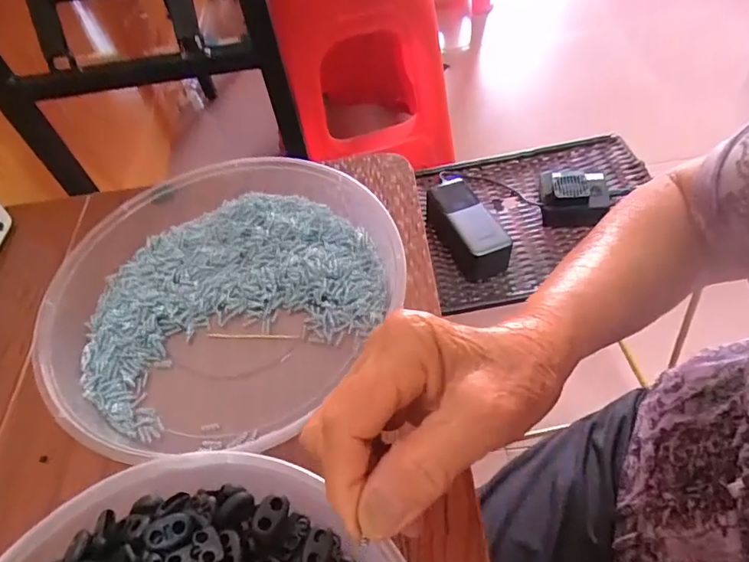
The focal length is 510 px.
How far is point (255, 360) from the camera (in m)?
0.33
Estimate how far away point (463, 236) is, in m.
0.62
